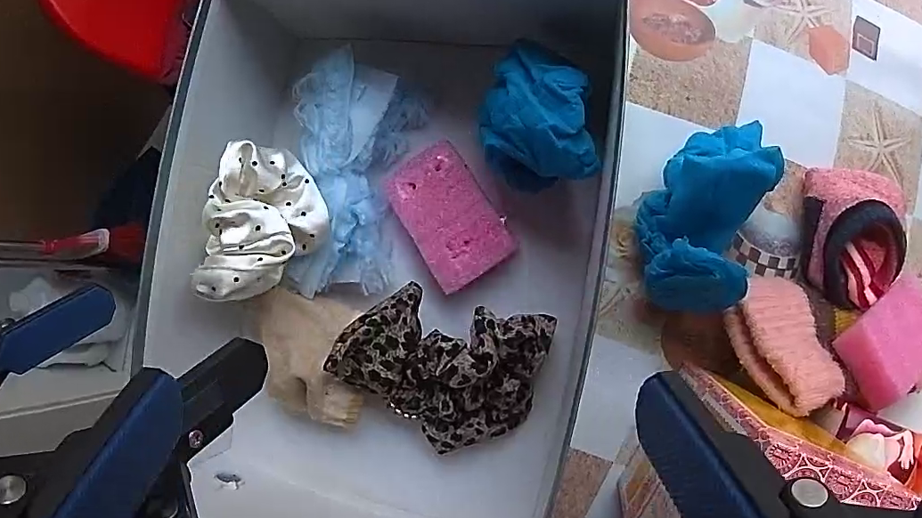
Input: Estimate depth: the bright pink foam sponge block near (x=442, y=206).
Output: ~282mm
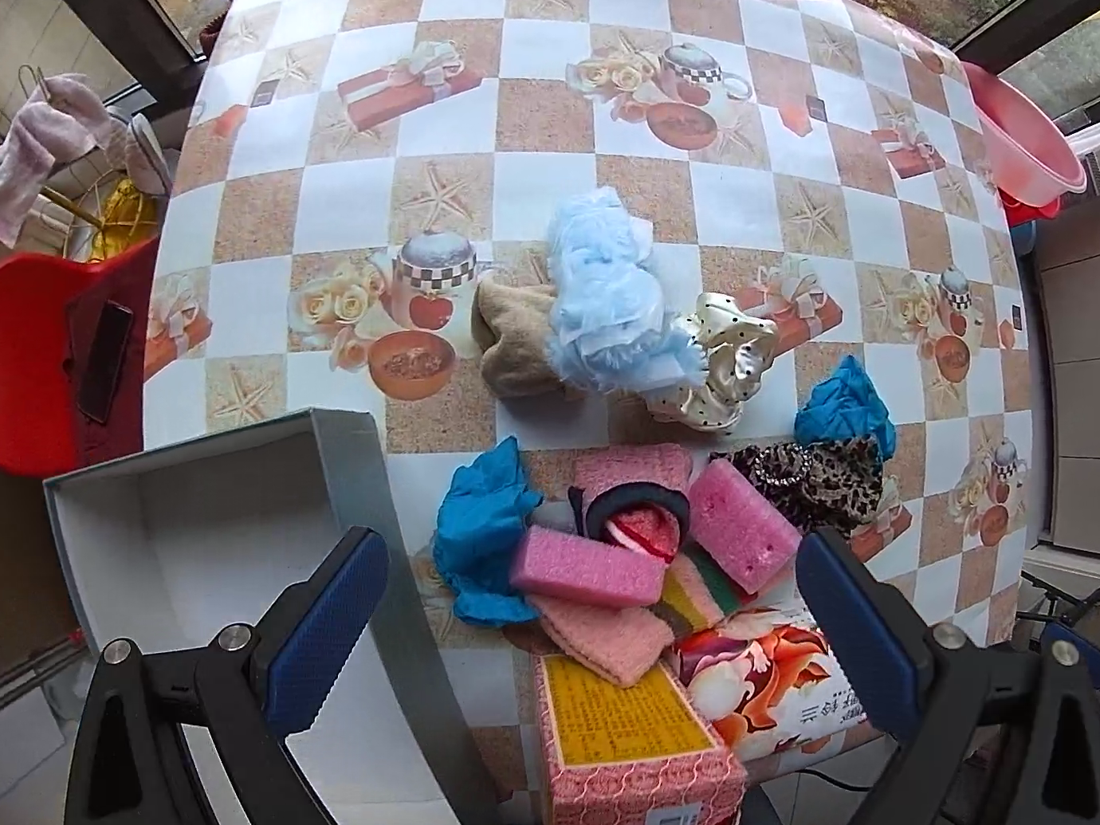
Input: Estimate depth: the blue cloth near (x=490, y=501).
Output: ~224mm
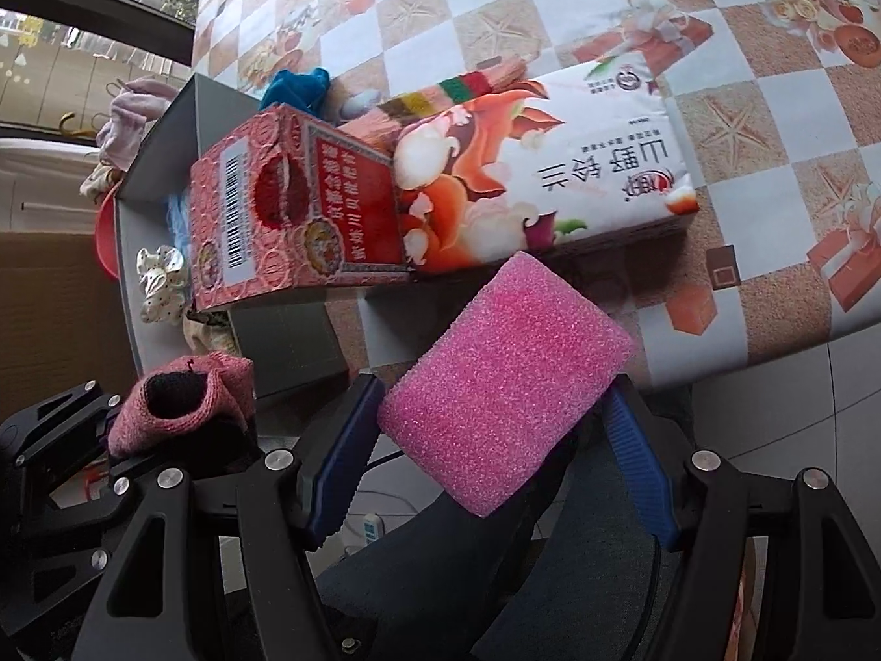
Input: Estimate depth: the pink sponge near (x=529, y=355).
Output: ~109mm
